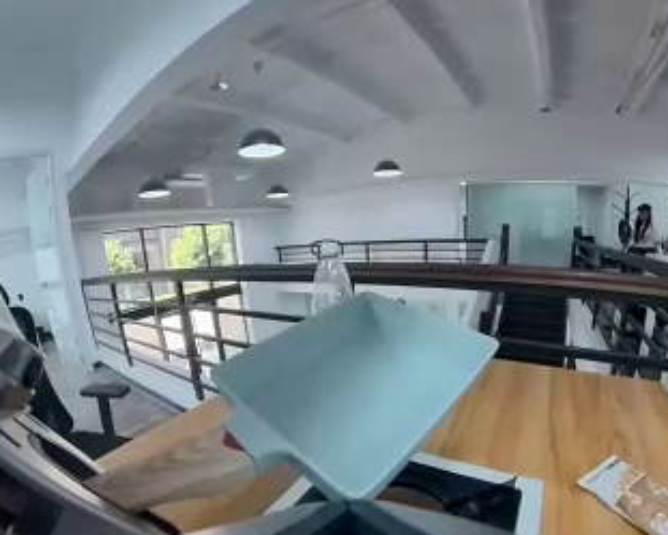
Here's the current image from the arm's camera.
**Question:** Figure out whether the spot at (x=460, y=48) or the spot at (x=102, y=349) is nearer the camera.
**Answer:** spot at (x=102, y=349)

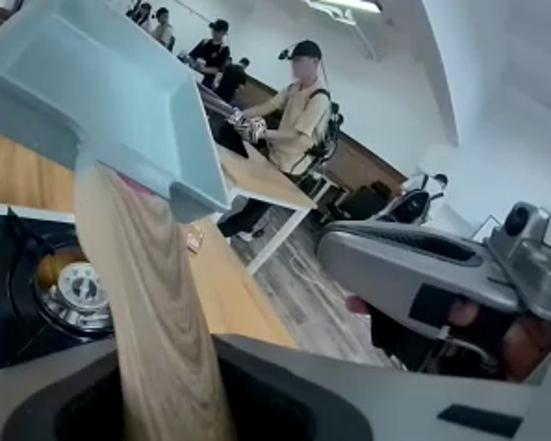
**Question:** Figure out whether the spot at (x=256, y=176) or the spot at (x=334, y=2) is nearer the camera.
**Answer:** spot at (x=256, y=176)

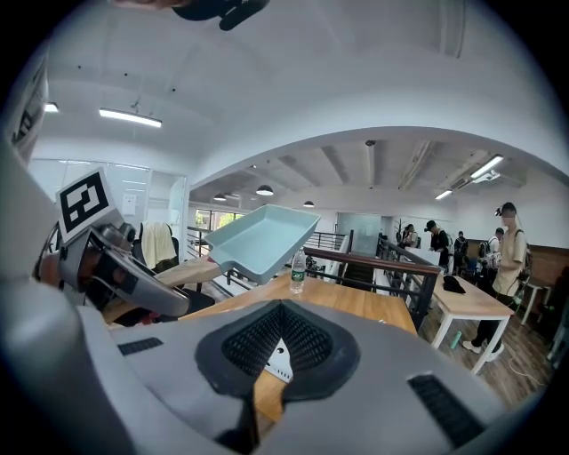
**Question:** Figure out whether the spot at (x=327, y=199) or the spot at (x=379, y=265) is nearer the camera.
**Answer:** spot at (x=379, y=265)

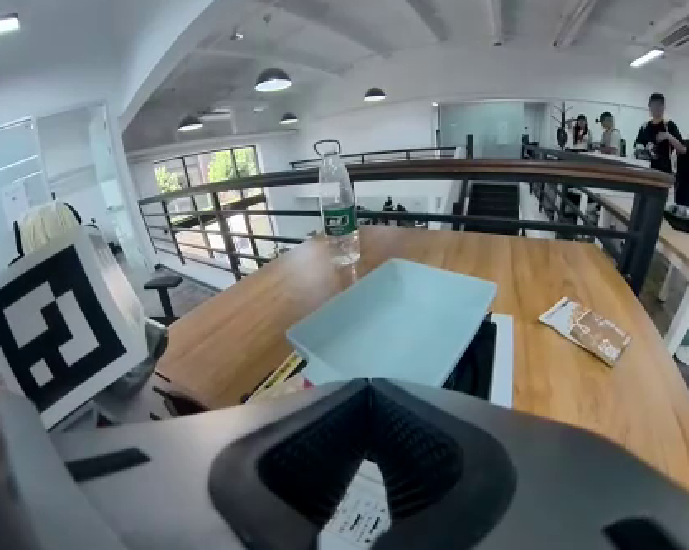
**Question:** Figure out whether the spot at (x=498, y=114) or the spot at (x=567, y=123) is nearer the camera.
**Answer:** spot at (x=567, y=123)

